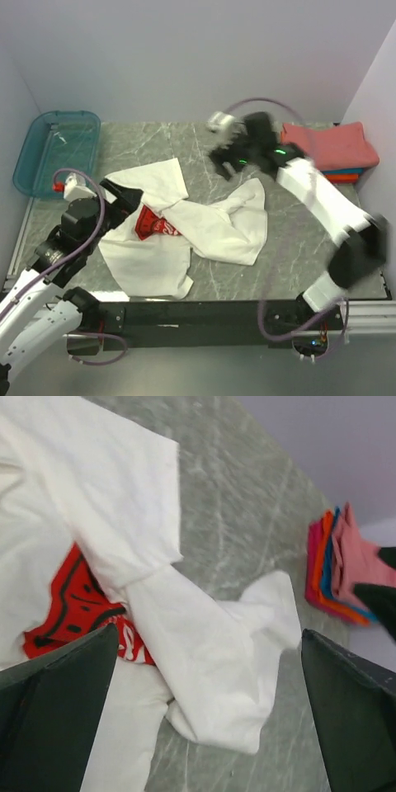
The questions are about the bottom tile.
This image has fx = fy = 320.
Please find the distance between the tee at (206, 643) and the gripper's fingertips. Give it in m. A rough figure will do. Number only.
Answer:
0.28
